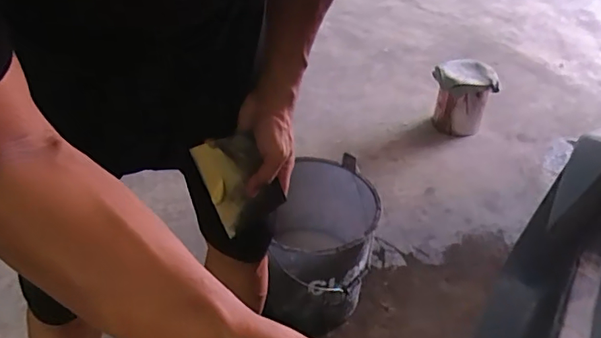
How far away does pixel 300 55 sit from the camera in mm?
570

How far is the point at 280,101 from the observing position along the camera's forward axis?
0.583 metres

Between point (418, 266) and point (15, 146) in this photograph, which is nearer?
point (15, 146)

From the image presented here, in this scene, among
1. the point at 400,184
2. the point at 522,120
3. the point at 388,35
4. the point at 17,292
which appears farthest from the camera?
the point at 388,35

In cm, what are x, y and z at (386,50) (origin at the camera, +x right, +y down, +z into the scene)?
(43.3, -60.2, 252.5)

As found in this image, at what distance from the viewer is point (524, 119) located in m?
2.026

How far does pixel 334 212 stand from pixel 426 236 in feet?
1.146

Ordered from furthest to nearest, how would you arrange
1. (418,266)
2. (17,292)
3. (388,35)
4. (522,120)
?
1. (388,35)
2. (522,120)
3. (418,266)
4. (17,292)

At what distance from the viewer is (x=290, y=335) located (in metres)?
0.269

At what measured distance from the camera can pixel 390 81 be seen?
2.258m

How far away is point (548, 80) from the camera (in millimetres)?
2337

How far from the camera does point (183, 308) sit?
264 millimetres

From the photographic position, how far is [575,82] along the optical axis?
2.313 metres

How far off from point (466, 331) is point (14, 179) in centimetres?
110.7

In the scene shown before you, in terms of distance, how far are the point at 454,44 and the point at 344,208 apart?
1.873 m

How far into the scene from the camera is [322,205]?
1.242 m

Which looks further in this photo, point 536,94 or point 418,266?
point 536,94

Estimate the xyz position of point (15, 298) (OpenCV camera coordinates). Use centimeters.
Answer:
(-67.6, 30.8, 113.8)

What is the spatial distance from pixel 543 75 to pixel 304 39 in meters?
2.159

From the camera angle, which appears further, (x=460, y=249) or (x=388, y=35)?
(x=388, y=35)

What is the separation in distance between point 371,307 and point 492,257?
1.311 feet

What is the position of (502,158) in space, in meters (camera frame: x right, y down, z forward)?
(0.701, -0.039, 1.771)

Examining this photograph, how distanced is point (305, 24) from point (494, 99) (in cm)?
177.8
